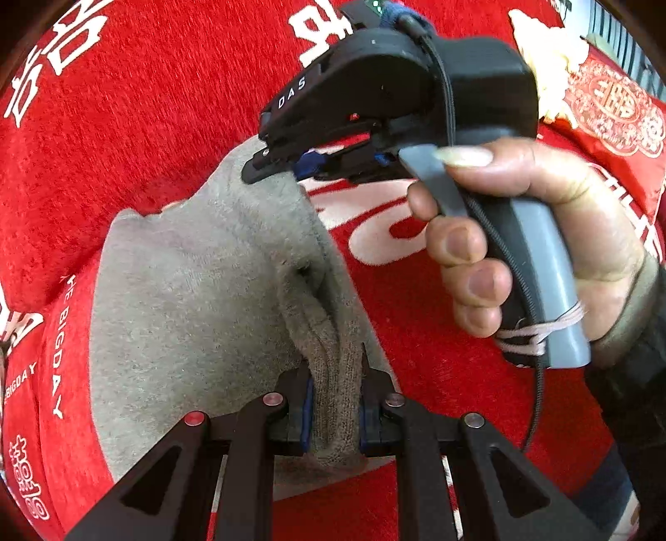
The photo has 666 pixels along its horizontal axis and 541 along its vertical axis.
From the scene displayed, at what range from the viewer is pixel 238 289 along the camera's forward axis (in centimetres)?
14.6

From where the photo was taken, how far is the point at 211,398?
107mm

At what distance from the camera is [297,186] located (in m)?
0.17

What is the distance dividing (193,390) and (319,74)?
15.2 centimetres

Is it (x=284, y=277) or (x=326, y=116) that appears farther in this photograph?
(x=284, y=277)

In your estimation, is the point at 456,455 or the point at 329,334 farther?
the point at 329,334

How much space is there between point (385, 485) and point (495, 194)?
158mm

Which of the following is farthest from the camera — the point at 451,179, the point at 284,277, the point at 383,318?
the point at 383,318

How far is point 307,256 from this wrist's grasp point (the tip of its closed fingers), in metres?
0.05

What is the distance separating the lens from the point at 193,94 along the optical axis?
0.19 metres

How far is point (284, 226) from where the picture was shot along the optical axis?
0.488 feet

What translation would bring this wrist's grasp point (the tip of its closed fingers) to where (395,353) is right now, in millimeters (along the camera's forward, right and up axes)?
(30, 40, -10)

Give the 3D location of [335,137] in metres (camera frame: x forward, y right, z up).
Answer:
(0.117, 0.000, 0.076)

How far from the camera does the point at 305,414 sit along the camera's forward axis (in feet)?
0.25

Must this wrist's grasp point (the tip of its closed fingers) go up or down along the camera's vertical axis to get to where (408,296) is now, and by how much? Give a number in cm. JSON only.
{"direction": "up", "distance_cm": 2.6}

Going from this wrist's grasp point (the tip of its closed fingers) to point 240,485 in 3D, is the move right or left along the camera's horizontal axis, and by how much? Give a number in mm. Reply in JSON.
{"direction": "left", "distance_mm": 22}

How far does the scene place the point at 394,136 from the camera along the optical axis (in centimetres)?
10.4

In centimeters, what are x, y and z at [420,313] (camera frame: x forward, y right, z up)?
(17.4, 6.0, -2.1)

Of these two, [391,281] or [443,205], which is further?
[391,281]

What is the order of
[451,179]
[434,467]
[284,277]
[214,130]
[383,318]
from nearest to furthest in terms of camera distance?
[434,467] → [451,179] → [284,277] → [383,318] → [214,130]

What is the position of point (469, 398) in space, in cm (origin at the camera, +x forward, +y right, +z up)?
(13.8, 8.7, -7.4)

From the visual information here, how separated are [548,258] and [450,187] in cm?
4.8

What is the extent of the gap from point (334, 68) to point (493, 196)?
7.5cm

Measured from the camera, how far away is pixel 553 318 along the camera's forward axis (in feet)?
0.22

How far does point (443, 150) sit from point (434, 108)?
1.8 cm

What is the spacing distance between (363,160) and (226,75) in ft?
0.70

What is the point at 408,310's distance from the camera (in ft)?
0.58
